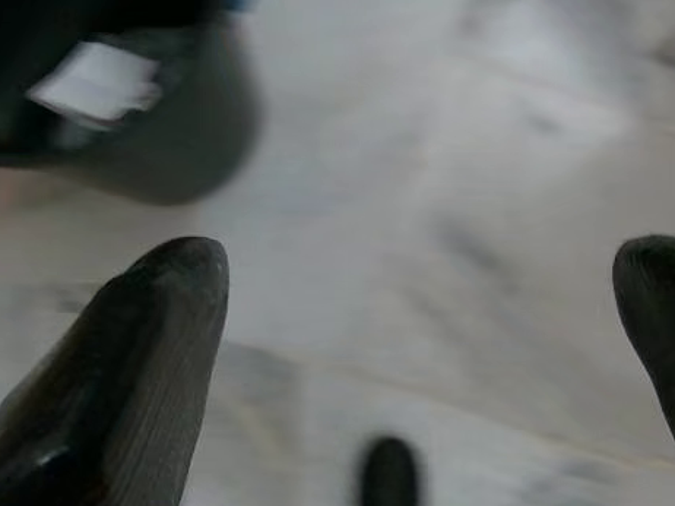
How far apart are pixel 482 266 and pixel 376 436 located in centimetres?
21.9

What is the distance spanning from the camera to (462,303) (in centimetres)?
66.6

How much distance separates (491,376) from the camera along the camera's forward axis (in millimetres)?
651

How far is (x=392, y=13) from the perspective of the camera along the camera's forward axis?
74.7cm

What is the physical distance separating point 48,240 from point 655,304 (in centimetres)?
81.1

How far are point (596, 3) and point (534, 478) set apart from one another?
597 mm

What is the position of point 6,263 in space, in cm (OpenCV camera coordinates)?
(-43.7, 1.3, 78.2)

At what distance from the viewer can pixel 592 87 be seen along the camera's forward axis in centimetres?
75.1

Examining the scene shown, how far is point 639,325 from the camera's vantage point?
95 millimetres

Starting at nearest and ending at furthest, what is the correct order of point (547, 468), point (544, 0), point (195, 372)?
1. point (195, 372)
2. point (547, 468)
3. point (544, 0)

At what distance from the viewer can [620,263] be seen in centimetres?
9.9

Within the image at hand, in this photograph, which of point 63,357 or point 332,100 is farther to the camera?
point 332,100

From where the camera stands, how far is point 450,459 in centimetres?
64.1

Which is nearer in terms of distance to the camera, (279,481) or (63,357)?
(63,357)

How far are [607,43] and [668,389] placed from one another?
0.800m

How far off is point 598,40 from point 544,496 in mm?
561

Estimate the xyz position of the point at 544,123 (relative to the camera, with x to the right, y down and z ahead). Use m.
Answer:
(0.256, -0.161, 0.725)

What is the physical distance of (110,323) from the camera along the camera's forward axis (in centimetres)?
6.7

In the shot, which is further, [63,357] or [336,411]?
[336,411]

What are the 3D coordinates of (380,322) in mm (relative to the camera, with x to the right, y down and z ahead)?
(48, 76, 672)

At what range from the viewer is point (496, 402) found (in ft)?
2.122

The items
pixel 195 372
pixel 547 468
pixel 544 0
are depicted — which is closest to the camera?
pixel 195 372

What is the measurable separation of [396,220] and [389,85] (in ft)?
0.577
